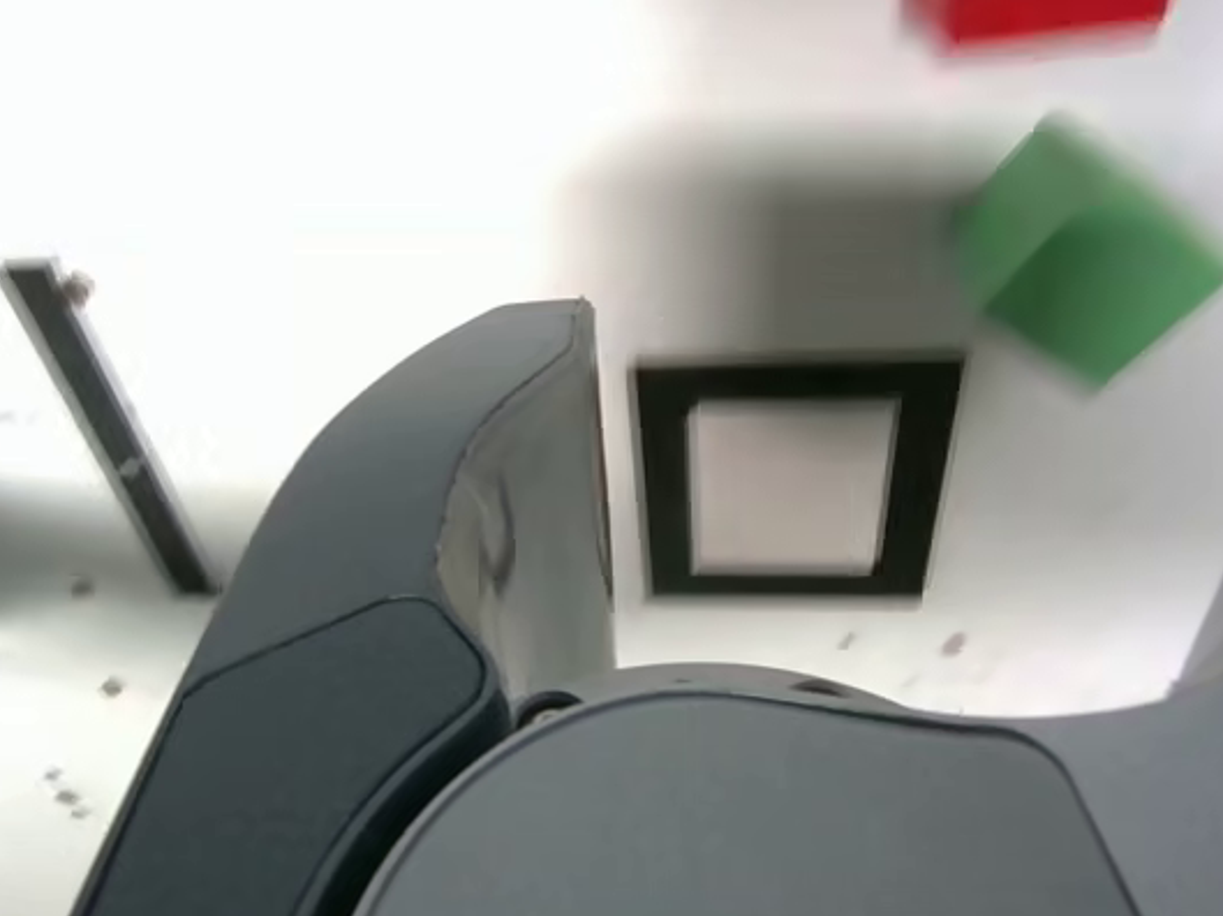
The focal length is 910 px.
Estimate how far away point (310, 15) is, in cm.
21.9
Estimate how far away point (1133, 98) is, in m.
0.211
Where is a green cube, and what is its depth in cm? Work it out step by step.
Location: (1080, 257)
Opposite edges: (987, 183), (1169, 330)
Size in the image = √((1169 − 987)² + (330 − 183)²) = 234 px
Physical size ≈ 5.4 cm
Distance from the camera = focal length × physical size ÷ size in the image = 910 × 5.4 ÷ 234 = 21.0 cm
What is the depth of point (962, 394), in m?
0.264
